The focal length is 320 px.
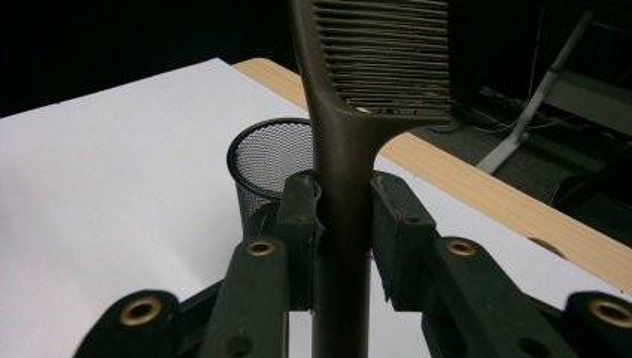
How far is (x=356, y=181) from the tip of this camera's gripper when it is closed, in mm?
23

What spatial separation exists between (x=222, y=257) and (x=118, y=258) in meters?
0.087

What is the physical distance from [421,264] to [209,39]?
3.740ft

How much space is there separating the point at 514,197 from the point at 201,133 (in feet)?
1.274

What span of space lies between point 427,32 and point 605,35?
152.8 centimetres

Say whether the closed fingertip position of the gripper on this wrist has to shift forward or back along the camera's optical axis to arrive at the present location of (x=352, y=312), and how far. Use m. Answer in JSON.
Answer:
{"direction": "back", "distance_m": 0.017}

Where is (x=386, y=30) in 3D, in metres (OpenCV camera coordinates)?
(0.021, -0.043, 0.092)

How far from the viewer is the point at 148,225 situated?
0.298 meters

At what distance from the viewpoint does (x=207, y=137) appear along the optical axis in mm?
399

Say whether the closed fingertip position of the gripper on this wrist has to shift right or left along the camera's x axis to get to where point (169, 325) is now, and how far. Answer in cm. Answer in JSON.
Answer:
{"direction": "left", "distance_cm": 3.4}

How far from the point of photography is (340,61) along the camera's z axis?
3.61 inches

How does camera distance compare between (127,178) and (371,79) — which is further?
(127,178)

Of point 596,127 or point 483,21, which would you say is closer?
point 483,21

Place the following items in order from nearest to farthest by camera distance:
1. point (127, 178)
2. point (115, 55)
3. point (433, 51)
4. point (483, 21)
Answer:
point (433, 51)
point (127, 178)
point (115, 55)
point (483, 21)

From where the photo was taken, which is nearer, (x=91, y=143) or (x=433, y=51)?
(x=433, y=51)

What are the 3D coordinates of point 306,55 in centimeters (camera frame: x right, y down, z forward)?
(-0.2, -3.5, 9.2)

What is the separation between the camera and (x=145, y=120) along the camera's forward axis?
1.370ft

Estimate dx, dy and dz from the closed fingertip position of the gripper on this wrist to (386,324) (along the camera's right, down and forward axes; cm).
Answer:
(4.6, 10.1, 13.2)

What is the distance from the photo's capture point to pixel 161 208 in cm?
31.4

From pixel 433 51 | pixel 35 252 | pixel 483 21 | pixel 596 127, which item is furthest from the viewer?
pixel 596 127

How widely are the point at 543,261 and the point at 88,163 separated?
468 millimetres

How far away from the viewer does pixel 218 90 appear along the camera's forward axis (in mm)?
485

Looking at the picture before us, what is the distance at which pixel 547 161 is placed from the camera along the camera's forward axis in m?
1.456

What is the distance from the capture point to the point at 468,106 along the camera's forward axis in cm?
155.5

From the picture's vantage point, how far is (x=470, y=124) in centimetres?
165.9

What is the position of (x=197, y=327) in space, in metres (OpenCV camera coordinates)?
(-0.023, 0.030, 0.065)

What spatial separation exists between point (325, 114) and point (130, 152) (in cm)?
35.2
